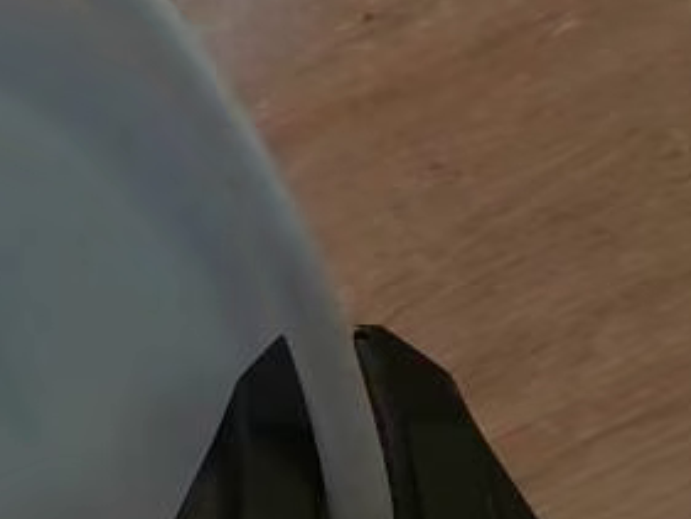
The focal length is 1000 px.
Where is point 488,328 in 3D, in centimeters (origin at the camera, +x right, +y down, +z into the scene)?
(3.3, 1.6, 24.5)

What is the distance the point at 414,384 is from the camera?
8.4 cm

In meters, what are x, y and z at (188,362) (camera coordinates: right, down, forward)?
(-0.017, 0.011, 0.105)

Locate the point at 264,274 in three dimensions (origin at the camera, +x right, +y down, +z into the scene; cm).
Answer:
(-0.6, 0.1, 7.1)

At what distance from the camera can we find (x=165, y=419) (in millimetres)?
108

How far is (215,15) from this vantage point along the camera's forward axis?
1.580ft

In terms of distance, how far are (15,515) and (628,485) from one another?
121mm

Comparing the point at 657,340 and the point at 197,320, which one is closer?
the point at 197,320

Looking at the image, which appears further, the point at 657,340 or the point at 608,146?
the point at 608,146

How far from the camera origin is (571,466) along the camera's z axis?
0.678 ft

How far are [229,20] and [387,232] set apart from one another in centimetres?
21.8

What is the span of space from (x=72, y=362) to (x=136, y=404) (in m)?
0.010

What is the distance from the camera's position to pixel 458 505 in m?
0.074

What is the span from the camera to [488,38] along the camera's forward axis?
35.9 centimetres

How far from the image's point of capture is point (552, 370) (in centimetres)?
22.8

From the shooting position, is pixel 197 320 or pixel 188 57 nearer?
pixel 188 57

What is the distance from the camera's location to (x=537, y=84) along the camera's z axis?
12.69 inches

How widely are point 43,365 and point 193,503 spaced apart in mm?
48

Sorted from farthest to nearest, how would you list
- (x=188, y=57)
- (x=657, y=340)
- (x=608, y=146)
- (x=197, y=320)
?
1. (x=608, y=146)
2. (x=657, y=340)
3. (x=197, y=320)
4. (x=188, y=57)

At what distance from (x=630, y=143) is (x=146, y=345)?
7.99 inches

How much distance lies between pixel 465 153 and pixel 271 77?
123mm

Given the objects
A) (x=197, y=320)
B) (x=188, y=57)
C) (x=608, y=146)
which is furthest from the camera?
(x=608, y=146)

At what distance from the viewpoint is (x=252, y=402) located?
81 millimetres
